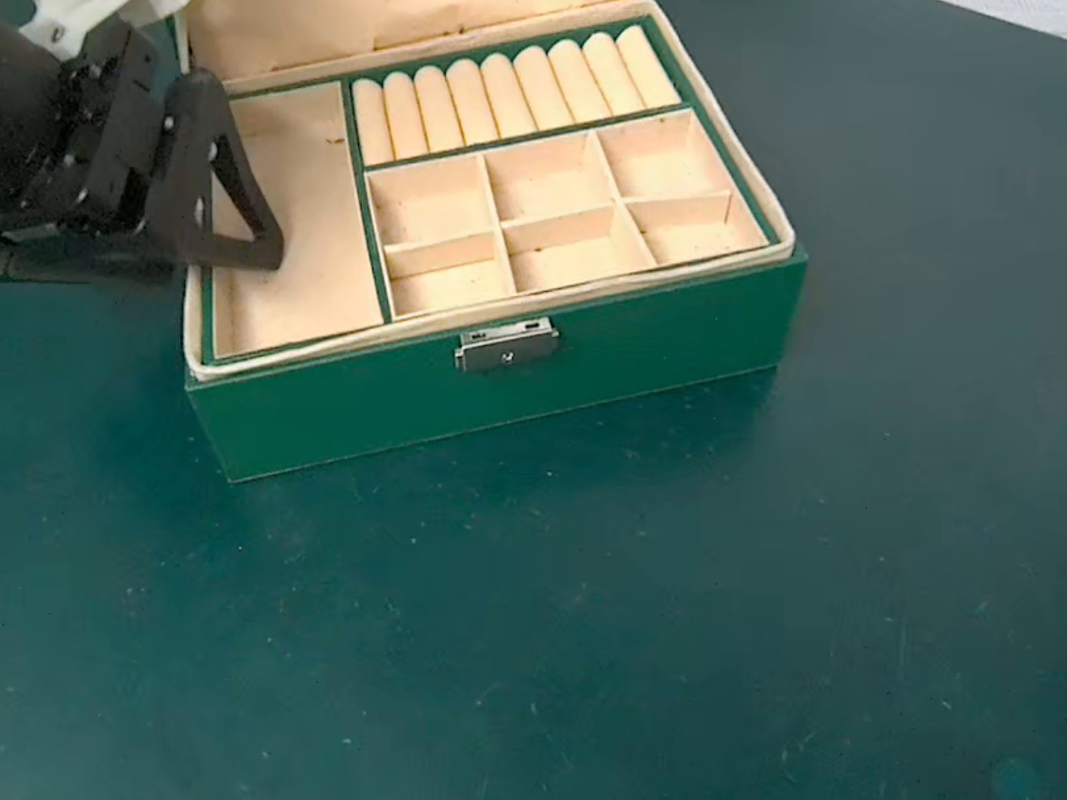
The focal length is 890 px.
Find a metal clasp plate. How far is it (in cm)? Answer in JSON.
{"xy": [524, 340], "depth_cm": 32.4}
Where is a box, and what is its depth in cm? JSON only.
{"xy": [541, 236], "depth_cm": 35.8}
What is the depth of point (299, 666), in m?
0.32
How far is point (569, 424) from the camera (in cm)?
37.2
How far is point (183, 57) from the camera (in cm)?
39.4
